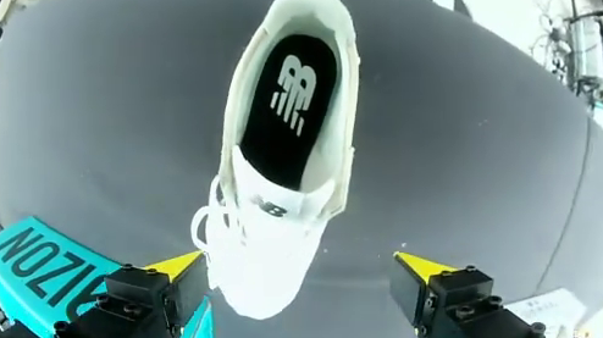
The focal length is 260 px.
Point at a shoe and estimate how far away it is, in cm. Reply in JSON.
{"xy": [292, 154], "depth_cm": 21.0}
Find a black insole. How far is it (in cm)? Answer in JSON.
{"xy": [297, 81], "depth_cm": 18.9}
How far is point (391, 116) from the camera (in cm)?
24.0
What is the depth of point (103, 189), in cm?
25.5
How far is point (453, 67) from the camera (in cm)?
23.0
